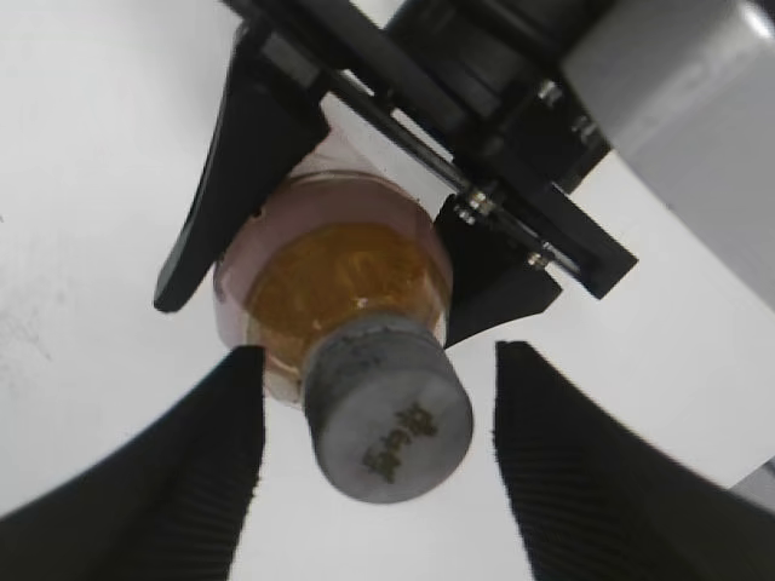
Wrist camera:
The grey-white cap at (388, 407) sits 0.023 metres from the gripper's fingertips.
